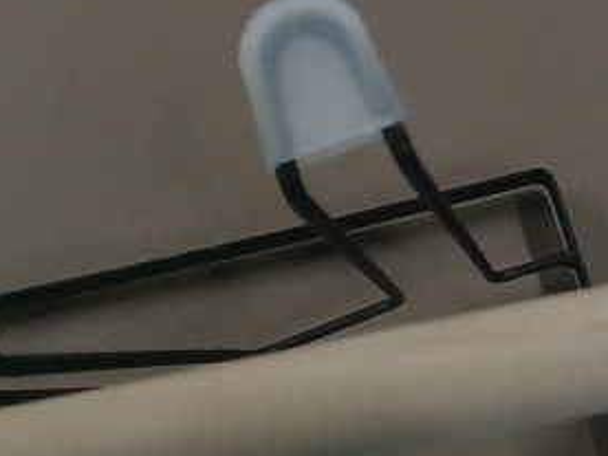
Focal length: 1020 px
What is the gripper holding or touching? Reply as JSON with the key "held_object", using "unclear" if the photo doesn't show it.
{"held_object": "unclear"}
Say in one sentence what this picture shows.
A bent black wire frame with a pale bluish cap on one raised part sits against a grey-brown surface, with a blurry beige shape across the bottom.
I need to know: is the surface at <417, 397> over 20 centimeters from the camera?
No.
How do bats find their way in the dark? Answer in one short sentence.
Many bats make high-pitched calls and listen for the echoes.
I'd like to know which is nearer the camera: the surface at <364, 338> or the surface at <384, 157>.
surface at <364, 338>
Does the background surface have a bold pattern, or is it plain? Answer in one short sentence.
It is plain, with no bold pattern.
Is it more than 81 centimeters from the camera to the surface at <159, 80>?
No.
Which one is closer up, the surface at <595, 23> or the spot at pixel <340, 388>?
spot at pixel <340, 388>
